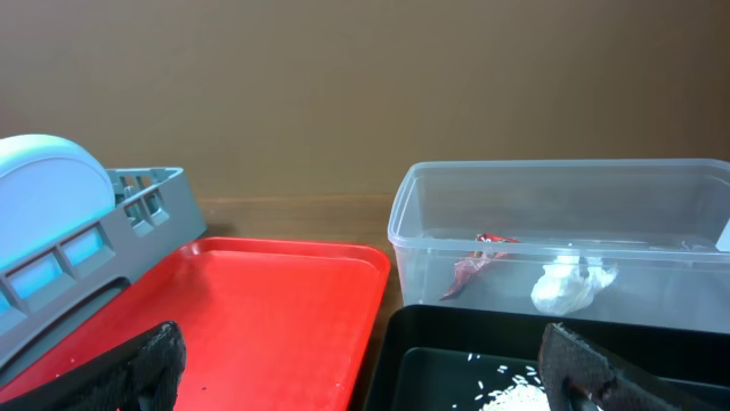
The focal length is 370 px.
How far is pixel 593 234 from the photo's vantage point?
0.423m

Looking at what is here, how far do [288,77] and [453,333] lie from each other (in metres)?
0.451

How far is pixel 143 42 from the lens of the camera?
1.951 ft

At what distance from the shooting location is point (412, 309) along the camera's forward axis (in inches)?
12.34

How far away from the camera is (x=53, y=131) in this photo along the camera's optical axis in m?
0.706

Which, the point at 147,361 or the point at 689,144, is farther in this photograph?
the point at 689,144

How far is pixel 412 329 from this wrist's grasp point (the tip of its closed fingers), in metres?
0.241

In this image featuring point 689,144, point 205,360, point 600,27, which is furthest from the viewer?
point 689,144

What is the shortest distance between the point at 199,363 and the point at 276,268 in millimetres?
145

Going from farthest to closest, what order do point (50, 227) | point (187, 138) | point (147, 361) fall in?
1. point (187, 138)
2. point (50, 227)
3. point (147, 361)

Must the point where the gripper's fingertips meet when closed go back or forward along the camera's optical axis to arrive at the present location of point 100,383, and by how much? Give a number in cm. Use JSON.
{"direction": "back", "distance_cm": 2.9}

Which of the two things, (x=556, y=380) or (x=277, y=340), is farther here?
(x=277, y=340)

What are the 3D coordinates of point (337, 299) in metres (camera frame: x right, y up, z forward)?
(-0.026, -0.101, 0.394)

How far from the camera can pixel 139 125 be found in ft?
2.182

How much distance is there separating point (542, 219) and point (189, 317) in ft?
1.338

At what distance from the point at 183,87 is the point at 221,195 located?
0.201 meters

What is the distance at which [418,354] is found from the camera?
0.318m

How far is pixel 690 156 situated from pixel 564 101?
201 millimetres

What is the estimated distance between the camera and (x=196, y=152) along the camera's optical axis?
66.9 cm

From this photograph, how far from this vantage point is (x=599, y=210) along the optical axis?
40.7cm

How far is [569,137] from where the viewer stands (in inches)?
21.50

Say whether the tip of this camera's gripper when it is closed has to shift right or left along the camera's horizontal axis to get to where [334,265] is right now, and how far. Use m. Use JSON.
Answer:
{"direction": "left", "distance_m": 0.032}

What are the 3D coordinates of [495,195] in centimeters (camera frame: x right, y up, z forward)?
(15.6, 1.0, 43.0)

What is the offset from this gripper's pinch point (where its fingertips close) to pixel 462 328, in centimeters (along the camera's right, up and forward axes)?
(8.5, -6.9, 21.7)

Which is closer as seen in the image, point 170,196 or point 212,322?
point 212,322

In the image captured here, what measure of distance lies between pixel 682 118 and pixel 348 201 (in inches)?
19.40

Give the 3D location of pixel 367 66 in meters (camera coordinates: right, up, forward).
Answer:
(0.009, 0.206, 0.552)
